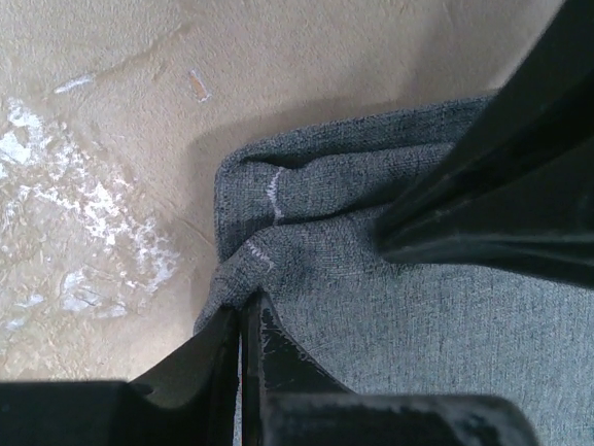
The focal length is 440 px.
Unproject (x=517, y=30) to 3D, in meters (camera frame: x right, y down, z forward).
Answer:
(0.073, -0.064, 0.151)

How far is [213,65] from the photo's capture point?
135 millimetres

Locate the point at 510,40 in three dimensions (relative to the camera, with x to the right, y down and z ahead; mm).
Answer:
(71, -61, 152)

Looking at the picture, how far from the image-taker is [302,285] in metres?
0.154

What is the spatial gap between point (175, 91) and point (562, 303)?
0.580ft

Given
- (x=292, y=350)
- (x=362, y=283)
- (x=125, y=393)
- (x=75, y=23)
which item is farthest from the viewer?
(x=362, y=283)

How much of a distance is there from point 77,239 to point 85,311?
1.13 inches

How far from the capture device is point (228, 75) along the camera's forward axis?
137 millimetres

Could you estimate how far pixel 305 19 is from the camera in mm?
136

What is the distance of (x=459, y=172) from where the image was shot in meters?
0.107

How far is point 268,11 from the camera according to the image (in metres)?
0.132

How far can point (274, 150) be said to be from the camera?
0.476 feet

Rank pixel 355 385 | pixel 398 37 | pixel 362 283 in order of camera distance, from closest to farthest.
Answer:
1. pixel 398 37
2. pixel 362 283
3. pixel 355 385

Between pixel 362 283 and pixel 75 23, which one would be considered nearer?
pixel 75 23

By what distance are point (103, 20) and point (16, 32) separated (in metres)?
0.024

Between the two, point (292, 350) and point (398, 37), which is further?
point (398, 37)

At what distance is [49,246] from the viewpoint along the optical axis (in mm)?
144

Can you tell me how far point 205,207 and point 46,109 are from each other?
57 mm

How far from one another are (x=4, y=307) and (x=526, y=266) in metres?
0.169

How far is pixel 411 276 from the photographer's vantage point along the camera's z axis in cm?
17.3

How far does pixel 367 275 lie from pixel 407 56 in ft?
0.250

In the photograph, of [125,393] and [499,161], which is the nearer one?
[125,393]

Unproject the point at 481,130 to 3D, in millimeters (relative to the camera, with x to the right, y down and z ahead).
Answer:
(41, -21, 102)
